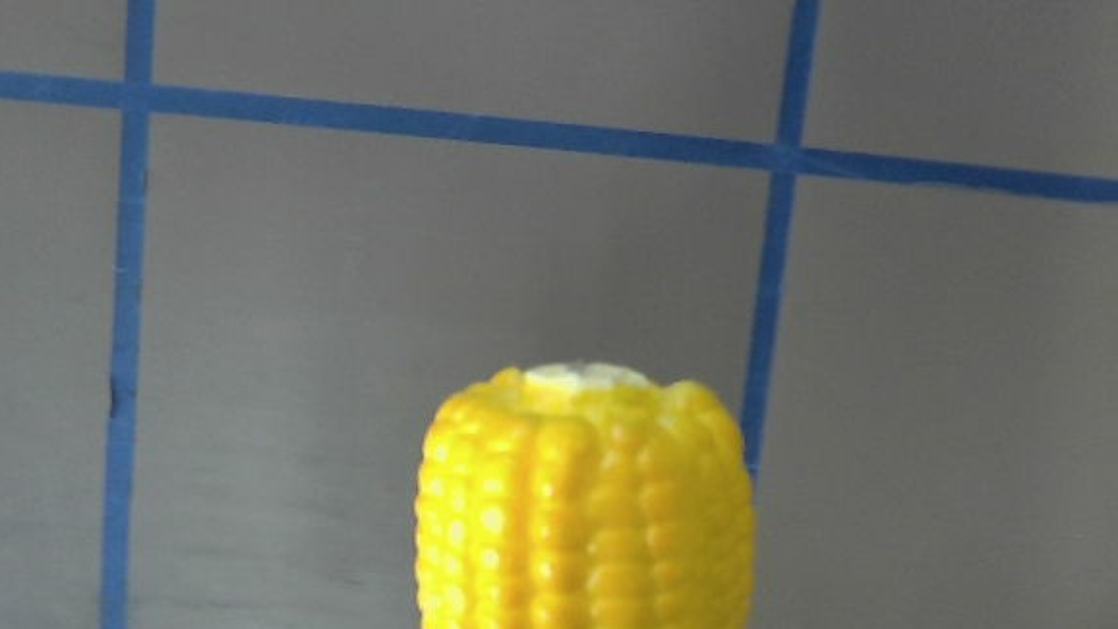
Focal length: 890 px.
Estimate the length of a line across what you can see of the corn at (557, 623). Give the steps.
Actual span ~ 5.2 cm
Endpoints: (422, 623), (743, 623)
Span in pixels = 743 - 422 = 321 px
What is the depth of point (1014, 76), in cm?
33.3
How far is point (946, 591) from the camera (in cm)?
36.1
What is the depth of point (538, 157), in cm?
33.1
